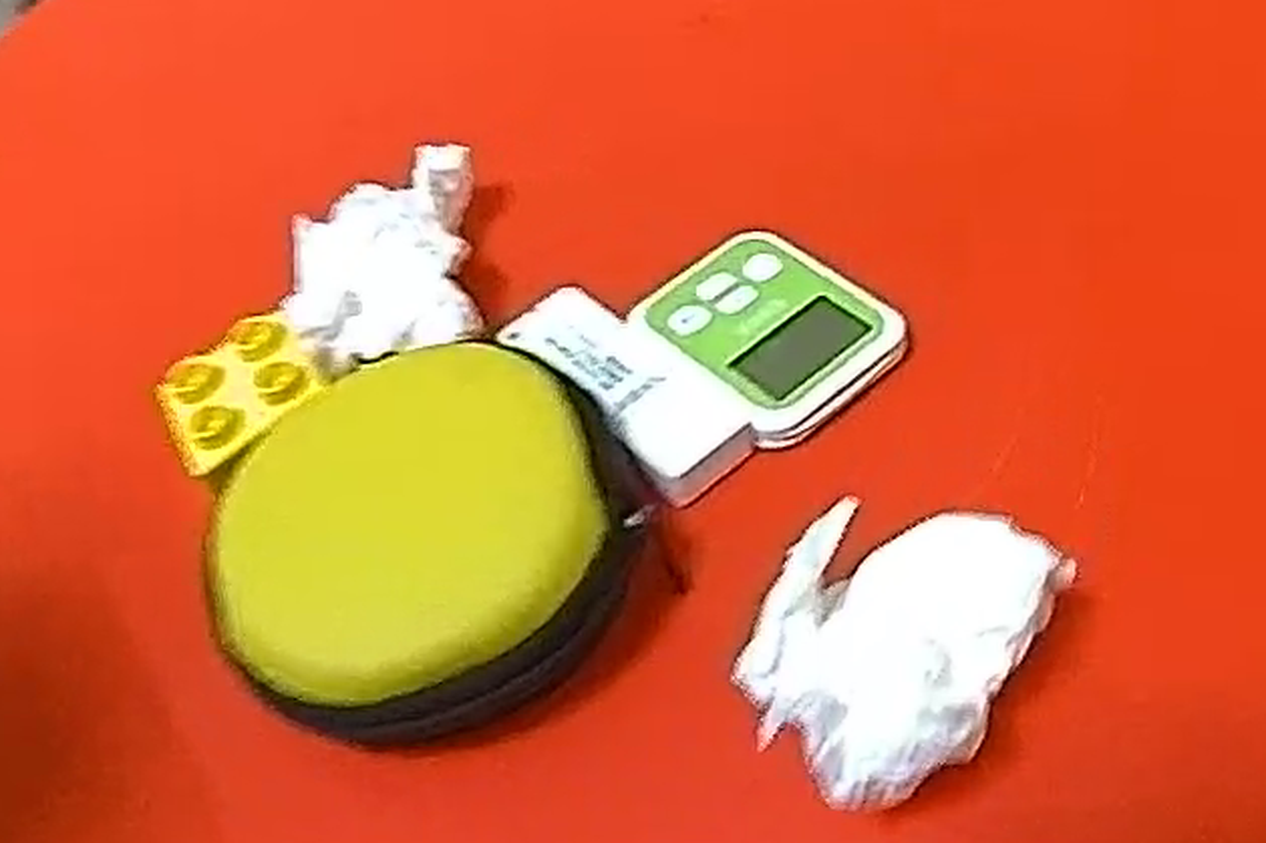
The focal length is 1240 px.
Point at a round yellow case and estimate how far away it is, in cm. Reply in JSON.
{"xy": [421, 548], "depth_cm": 19.6}
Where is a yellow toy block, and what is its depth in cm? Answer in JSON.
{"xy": [240, 387], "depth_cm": 23.4}
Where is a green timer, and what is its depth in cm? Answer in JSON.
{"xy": [769, 332], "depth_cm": 24.0}
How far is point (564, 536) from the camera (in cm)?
19.5
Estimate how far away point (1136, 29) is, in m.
0.298
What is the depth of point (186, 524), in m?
0.240
